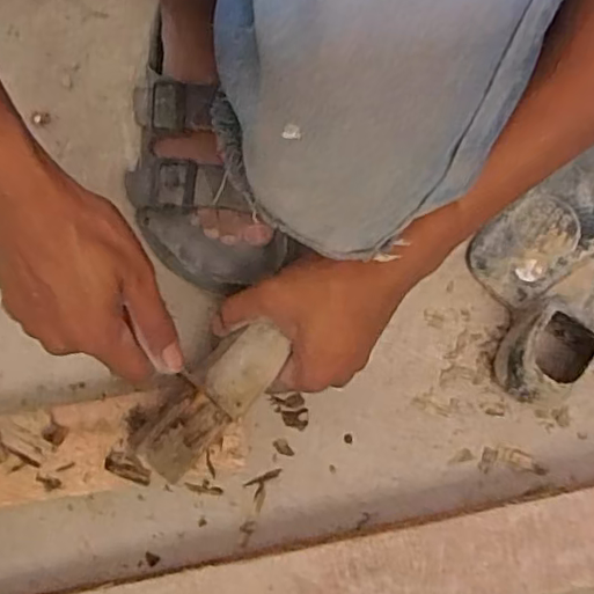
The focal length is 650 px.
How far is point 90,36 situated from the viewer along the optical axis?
1.746 ft

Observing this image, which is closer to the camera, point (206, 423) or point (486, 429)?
point (206, 423)

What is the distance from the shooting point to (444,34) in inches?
10.91

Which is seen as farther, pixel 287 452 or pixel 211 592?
pixel 287 452

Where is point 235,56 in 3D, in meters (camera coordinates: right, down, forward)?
(-0.030, -0.116, 0.304)

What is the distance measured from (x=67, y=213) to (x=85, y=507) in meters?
0.226

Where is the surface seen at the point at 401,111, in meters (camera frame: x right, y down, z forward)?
(0.044, -0.081, 0.281)

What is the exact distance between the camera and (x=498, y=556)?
1.352ft

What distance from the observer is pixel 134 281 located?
1.150 ft

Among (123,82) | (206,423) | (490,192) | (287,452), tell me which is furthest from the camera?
(123,82)

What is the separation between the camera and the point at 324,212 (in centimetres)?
31.1

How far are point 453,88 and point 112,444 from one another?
0.975 ft

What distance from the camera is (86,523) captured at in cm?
44.8

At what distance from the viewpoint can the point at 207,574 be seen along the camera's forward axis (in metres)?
0.407

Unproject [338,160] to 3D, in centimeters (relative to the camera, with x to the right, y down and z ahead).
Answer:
(1.8, -6.1, 28.8)

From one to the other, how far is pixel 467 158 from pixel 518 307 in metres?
0.202

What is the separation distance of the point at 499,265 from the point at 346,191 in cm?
23.0

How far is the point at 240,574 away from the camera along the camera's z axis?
0.406 m

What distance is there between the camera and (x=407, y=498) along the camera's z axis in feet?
1.502

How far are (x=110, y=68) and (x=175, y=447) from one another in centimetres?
32.4

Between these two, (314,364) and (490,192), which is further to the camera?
(314,364)

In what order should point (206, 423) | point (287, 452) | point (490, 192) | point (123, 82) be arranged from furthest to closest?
point (123, 82), point (287, 452), point (206, 423), point (490, 192)

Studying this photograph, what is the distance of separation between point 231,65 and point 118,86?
0.255m
